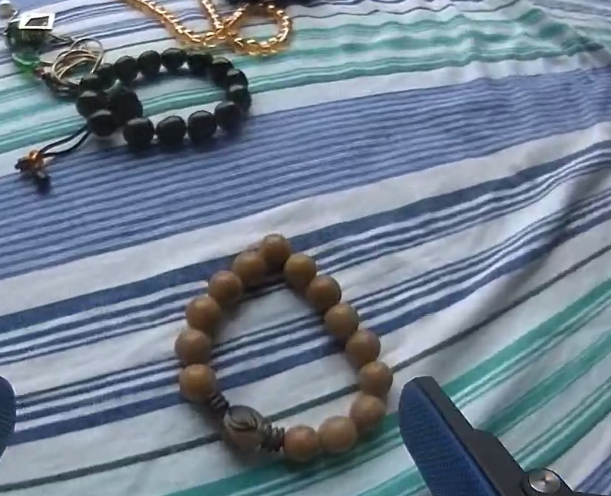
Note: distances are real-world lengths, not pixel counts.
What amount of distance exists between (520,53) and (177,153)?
258 mm

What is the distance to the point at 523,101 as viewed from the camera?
260mm

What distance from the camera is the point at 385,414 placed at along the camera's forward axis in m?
0.142

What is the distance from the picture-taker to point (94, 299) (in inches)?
5.87

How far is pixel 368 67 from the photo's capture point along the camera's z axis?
248mm

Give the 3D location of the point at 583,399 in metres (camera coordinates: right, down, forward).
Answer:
(0.116, 0.059, 0.161)

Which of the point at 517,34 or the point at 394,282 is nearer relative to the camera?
the point at 394,282

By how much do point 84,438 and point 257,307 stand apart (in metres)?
0.072

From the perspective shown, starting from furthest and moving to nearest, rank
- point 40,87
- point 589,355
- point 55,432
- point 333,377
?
point 40,87, point 589,355, point 333,377, point 55,432

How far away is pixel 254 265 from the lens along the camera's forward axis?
0.526 feet

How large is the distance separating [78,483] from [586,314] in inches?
8.17

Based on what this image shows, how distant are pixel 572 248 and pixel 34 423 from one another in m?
0.233

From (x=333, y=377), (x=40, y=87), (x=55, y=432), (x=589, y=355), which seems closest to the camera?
(x=55, y=432)

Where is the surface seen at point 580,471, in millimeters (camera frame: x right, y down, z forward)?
(111, 83, 145)

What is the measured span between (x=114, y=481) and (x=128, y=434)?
15 millimetres

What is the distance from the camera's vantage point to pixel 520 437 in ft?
0.490

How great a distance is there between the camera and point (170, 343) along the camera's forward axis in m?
0.146

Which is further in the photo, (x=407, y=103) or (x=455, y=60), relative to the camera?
(x=455, y=60)

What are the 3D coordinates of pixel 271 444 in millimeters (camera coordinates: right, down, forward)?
(-8, 57, 130)

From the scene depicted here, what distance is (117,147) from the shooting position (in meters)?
0.188

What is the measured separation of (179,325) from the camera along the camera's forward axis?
150 millimetres

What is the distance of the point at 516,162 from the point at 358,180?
9.3 cm

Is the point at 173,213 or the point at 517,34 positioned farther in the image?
the point at 517,34
